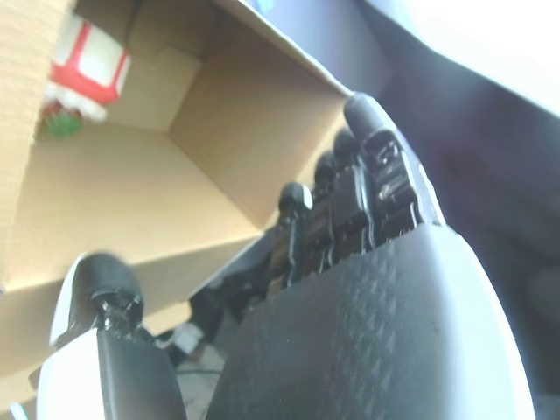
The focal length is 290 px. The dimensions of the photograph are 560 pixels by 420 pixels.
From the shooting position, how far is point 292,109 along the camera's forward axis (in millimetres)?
249

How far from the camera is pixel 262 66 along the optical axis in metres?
0.260

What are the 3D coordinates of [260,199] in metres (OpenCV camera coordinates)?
(-0.037, -0.022, 0.273)

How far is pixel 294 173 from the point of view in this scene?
0.832ft

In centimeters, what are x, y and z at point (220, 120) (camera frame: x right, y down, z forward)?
(-7.9, -10.4, 28.9)

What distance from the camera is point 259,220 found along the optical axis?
276 mm

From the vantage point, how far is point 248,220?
0.281 metres

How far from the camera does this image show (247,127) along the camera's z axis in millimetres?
274

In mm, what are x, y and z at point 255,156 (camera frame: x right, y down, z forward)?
(-41, -64, 272)

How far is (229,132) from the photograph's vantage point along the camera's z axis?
285 mm

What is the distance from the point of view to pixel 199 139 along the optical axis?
30.5cm

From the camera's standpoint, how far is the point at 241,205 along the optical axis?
0.285 m
